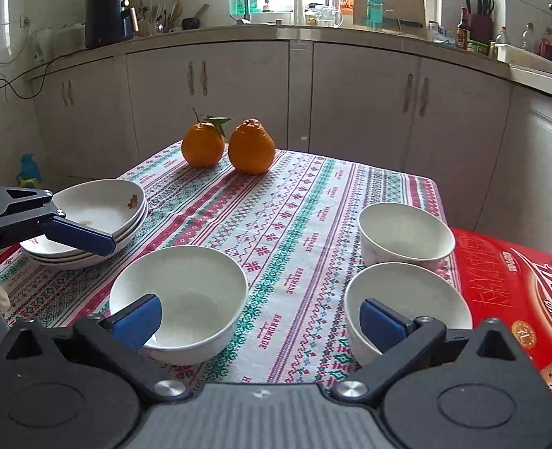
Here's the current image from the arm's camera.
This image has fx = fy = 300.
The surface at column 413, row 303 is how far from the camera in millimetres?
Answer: 252
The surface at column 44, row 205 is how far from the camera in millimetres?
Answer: 176
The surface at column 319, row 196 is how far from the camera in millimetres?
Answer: 468
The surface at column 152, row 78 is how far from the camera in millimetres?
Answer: 1151
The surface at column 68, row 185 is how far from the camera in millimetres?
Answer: 1618
